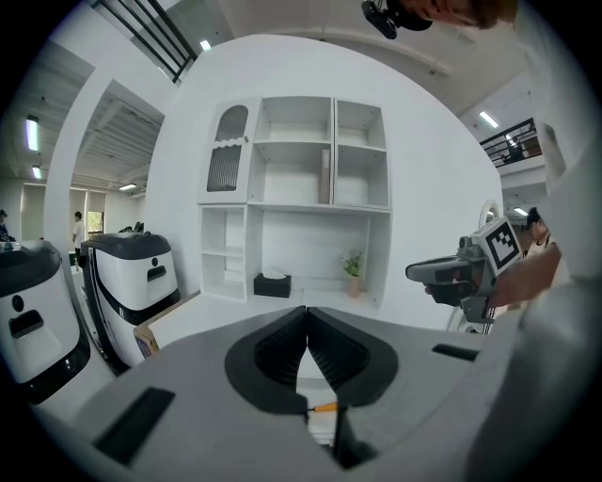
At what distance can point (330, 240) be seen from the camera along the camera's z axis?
876mm

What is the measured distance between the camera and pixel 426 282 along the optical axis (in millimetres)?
180

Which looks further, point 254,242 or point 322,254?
point 322,254

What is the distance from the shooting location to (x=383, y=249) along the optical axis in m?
0.672

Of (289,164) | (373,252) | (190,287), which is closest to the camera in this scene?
(373,252)

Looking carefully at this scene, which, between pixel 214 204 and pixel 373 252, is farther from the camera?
pixel 373 252

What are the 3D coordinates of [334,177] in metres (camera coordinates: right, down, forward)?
(0.145, -0.281, 0.617)

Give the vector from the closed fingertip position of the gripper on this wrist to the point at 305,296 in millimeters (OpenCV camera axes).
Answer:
(6, 285, 684)

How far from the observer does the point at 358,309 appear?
2.156ft

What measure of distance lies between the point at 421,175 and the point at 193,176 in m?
1.713

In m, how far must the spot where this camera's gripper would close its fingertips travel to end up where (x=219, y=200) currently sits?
0.711

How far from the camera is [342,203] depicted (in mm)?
625

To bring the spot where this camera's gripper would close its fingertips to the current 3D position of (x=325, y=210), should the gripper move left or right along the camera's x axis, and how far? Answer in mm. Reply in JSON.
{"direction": "right", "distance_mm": 109}

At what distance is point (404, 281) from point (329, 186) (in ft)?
2.827

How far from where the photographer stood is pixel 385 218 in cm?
66.5

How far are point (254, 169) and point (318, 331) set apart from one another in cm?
76.7

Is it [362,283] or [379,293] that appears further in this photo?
[362,283]

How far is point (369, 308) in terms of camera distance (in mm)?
661

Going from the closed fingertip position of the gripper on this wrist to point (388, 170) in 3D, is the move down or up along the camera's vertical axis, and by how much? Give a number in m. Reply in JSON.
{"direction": "up", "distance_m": 0.387}

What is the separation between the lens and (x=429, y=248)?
0.852 metres

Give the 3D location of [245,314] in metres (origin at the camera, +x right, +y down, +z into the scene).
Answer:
(-0.264, 0.350, 0.575)

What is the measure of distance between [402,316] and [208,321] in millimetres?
1038

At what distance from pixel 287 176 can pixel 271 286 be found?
2.218 ft

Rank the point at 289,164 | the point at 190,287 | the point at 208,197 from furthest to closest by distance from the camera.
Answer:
the point at 190,287 > the point at 289,164 > the point at 208,197

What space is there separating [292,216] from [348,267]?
0.461 meters

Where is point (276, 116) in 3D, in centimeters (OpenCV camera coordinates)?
(-17.4, -79.3, 74.7)

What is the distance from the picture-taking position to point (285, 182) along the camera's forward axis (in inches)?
33.75
